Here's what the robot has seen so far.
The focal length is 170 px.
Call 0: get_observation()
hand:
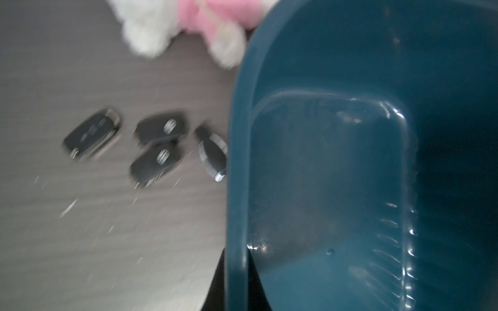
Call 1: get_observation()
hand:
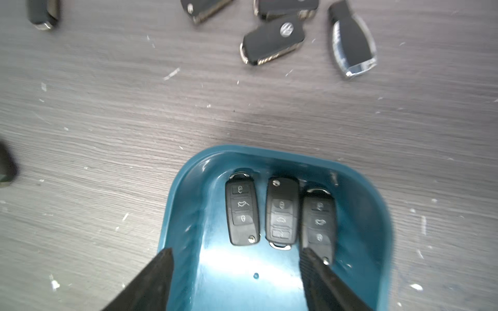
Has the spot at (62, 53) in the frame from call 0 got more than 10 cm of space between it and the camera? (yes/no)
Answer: yes
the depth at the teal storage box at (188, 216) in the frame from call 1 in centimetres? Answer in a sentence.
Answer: The camera sees the teal storage box at (188, 216) in the frame from call 1 at a depth of 16.7 cm.
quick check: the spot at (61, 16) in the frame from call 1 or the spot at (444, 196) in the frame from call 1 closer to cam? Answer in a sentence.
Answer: Between the spot at (61, 16) in the frame from call 1 and the spot at (444, 196) in the frame from call 1, the one closer to the camera is the spot at (444, 196) in the frame from call 1.
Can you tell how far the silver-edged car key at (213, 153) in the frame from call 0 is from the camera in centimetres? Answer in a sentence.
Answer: Along the camera's viewing axis, the silver-edged car key at (213, 153) in the frame from call 0 is 24.4 cm out.
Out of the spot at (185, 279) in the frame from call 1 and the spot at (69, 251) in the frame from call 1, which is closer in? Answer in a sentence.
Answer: Of the two, the spot at (185, 279) in the frame from call 1 and the spot at (69, 251) in the frame from call 1, the one nearest the camera is the spot at (185, 279) in the frame from call 1.
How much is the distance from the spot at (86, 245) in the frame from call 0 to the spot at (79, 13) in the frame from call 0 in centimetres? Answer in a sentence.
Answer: The straight-line distance between the spot at (86, 245) in the frame from call 0 and the spot at (79, 13) in the frame from call 0 is 32.1 cm.
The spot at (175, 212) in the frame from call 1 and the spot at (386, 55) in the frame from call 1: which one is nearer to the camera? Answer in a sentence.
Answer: In the depth comparison of the spot at (175, 212) in the frame from call 1 and the spot at (386, 55) in the frame from call 1, the closer one is the spot at (175, 212) in the frame from call 1.
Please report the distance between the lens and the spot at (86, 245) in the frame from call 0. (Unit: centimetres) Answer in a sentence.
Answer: From the lens, the spot at (86, 245) in the frame from call 0 is about 22.5 cm away.
